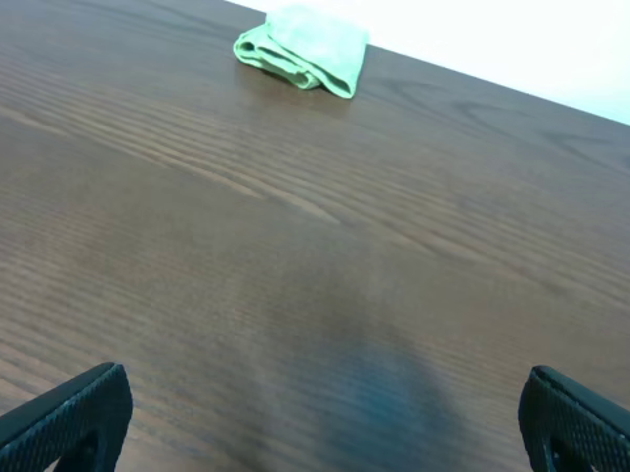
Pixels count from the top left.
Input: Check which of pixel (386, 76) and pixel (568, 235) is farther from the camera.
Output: pixel (386, 76)
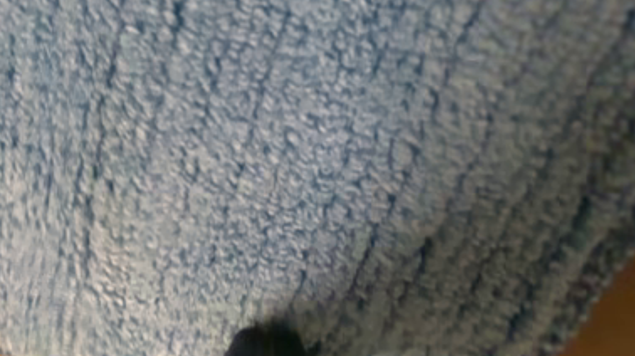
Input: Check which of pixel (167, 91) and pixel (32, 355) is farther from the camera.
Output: pixel (32, 355)
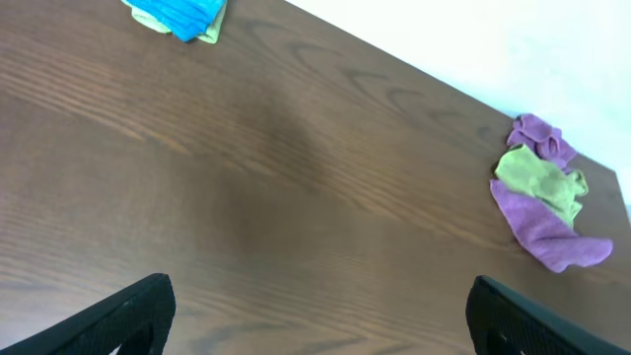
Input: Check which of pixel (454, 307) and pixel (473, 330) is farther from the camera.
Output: pixel (454, 307)
